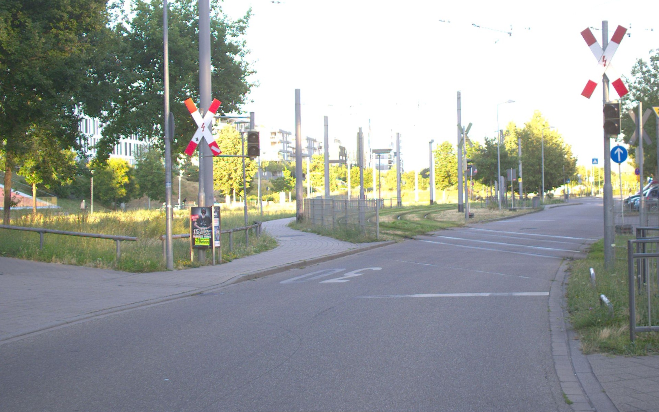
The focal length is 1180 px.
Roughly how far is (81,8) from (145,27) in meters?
12.4

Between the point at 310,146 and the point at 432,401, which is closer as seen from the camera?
the point at 432,401

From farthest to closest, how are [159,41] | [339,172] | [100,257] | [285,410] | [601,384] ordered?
[339,172], [159,41], [100,257], [601,384], [285,410]

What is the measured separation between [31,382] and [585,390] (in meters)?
4.76

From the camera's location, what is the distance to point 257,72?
48.4m

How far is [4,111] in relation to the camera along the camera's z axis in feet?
117

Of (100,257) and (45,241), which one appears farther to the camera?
(45,241)

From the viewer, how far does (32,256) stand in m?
26.2

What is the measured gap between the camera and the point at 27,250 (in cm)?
2643

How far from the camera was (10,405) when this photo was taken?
9.16m

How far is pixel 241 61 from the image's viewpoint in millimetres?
48392

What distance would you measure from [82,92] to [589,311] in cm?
2380

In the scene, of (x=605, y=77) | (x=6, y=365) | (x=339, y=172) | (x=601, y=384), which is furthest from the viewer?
(x=339, y=172)

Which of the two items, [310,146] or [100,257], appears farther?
[310,146]

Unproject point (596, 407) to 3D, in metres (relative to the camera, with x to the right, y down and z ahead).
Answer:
(2.01, 1.52, 8.77)

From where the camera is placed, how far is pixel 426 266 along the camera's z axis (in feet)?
88.3

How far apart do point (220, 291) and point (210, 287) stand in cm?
56

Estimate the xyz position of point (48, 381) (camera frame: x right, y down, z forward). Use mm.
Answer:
(-2458, 1576, 10364)

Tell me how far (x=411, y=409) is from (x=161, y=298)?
11.2m

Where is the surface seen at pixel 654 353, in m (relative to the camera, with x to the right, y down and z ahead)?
(3.02, 1.39, 10.87)

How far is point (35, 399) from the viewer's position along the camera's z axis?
30.7 feet

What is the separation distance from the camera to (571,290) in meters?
18.9

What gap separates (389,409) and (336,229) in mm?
36084
